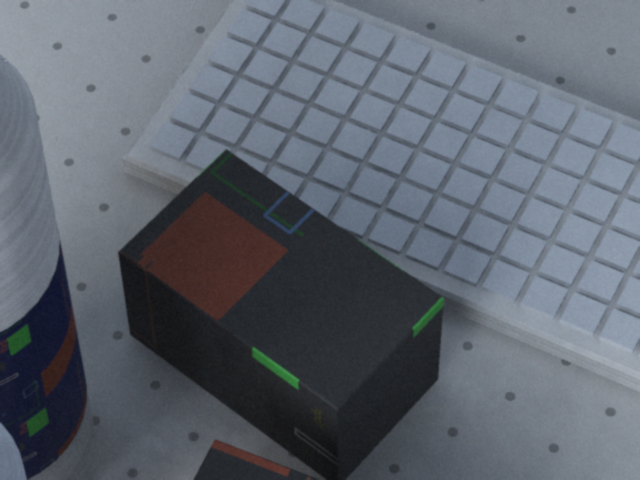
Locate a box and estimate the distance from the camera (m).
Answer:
(282, 315), 0.961 m

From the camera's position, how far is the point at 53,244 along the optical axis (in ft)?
2.836

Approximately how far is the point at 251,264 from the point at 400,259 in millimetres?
94

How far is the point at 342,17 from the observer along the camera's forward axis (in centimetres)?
111.6

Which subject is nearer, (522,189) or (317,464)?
(317,464)

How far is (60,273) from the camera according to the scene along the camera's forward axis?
2.900 feet

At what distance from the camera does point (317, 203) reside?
3.465 feet

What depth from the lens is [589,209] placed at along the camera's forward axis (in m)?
1.053

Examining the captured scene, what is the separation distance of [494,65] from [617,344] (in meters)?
0.164

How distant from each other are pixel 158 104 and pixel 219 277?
0.163 m

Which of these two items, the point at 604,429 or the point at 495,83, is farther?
the point at 495,83

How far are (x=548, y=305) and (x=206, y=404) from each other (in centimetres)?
15.8

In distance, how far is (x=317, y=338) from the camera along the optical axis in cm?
95.5

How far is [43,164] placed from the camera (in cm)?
83.2

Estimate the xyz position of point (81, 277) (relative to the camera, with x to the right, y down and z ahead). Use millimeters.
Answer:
(-109, 17, 1055)

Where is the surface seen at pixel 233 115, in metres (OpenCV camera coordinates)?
(-0.041, -0.059, 1.084)

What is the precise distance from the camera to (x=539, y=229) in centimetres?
104.8

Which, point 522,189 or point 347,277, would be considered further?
point 522,189
